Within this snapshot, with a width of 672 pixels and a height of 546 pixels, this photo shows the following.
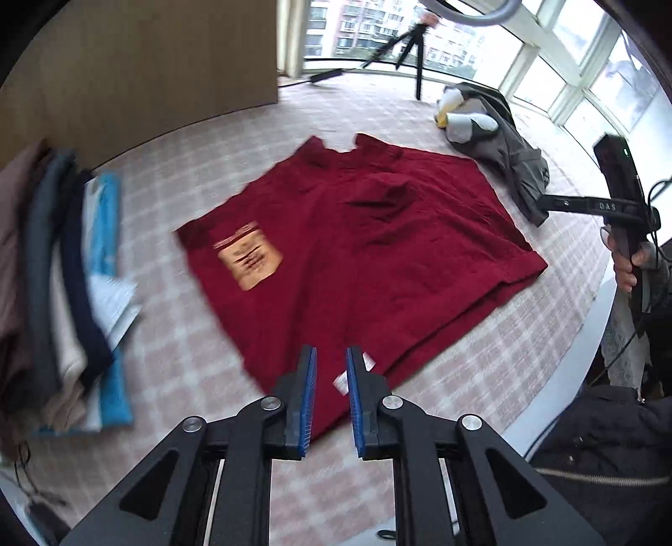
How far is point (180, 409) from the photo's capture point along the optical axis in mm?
183

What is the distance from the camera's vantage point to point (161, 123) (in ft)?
0.911

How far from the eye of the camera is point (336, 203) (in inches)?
10.17

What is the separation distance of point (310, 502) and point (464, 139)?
54.0cm

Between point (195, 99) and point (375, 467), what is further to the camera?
point (195, 99)

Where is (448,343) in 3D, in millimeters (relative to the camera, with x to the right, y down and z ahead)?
(119, 60, 240)

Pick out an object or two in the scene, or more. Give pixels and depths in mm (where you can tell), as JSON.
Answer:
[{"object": "pink checked bed cover", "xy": [201, 344], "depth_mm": 210}, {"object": "dark red T-shirt", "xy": [360, 251]}, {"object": "tripod", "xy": [419, 32]}, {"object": "plush toy", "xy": [462, 113], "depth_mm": 363}]

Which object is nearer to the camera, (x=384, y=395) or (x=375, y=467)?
(x=384, y=395)

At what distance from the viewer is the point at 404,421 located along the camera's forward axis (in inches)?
2.61

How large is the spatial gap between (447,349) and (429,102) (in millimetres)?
562

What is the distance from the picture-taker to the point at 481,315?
0.261 m

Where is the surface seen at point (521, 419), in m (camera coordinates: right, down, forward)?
(0.234, 0.167, 0.224)

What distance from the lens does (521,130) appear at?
58.6 cm

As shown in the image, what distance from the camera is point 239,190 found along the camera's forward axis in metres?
0.281

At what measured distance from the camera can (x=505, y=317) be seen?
274 mm

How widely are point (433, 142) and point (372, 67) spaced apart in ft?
1.076

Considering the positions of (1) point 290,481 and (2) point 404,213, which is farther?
(2) point 404,213

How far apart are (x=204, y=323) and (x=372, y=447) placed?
0.202m
